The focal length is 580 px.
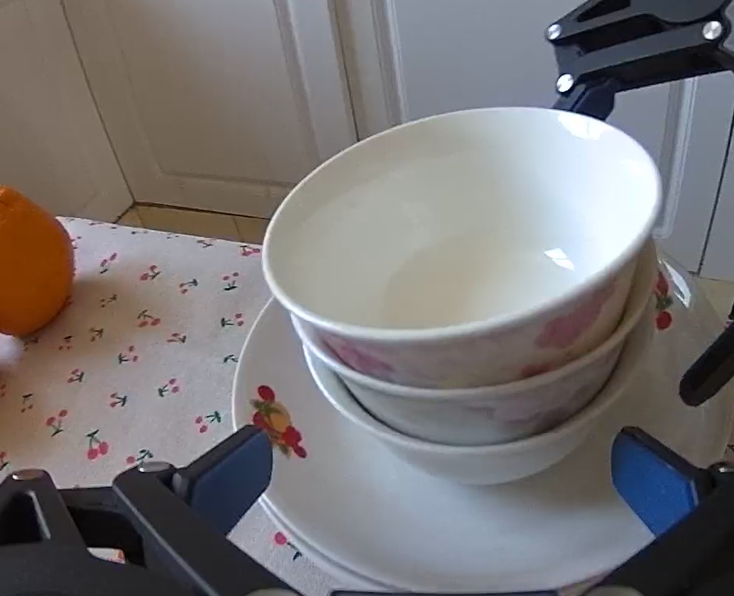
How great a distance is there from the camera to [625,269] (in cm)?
12.3

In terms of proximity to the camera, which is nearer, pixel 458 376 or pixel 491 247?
pixel 458 376

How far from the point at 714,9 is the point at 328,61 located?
79.1 centimetres

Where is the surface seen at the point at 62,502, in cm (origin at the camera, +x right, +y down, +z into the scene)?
(-5.3, 3.4, 8.6)

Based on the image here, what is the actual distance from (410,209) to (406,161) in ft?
0.057

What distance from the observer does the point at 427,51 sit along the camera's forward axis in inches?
31.74

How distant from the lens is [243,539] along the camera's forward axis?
0.216 meters

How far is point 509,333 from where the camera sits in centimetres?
11.8

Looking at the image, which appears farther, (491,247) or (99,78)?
(99,78)

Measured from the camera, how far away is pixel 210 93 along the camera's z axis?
102.1 centimetres

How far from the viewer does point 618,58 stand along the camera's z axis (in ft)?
0.602

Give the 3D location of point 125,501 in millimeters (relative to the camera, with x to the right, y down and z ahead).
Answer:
(-42, 34, 89)

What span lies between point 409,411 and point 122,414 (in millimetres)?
194

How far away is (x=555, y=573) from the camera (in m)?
0.152

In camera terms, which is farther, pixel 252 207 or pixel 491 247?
pixel 252 207

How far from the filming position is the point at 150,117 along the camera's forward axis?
1.137m

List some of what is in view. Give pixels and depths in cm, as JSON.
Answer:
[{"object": "white plate", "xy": [370, 520], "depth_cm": 19.3}, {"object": "cherry-print tablecloth", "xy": [136, 334], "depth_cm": 32.0}]

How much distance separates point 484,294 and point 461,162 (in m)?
0.048
